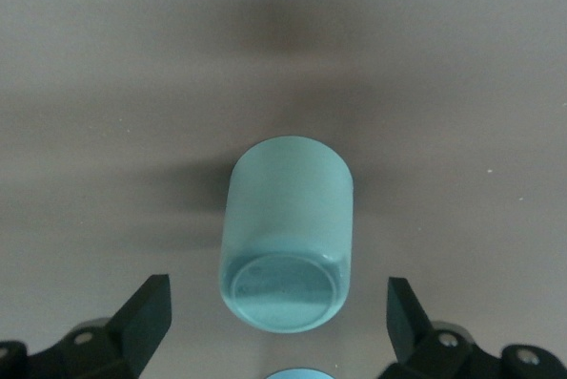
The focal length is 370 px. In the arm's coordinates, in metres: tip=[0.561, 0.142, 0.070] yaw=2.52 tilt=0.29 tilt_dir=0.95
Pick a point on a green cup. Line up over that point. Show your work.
Green cup: pixel (288, 231)
Where the gripper would land: (283, 285)
Gap right in the image ≈ 0.004 m
Gap up in the image ≈ 0.031 m
Image right, in the arm's axes = (cos(yaw), sin(yaw)) = (cos(2.52), sin(2.52)) = (-0.813, 0.582)
Image up, in the arm's axes = (-sin(yaw), cos(yaw)) = (-0.582, -0.813)
Move = gap right × image right + gap up × image up = 0.004 × (-0.813, 0.582) + 0.031 × (-0.582, -0.813) = (-0.021, -0.023) m
New position = tip + move = (0.561, 0.142) + (-0.021, -0.023) = (0.540, 0.119) m
Length of the move = √((-0.021)² + (-0.023)²) = 0.031 m
Lined up to begin with (within 0.02 m)? 0.031 ≥ 0.02, so no
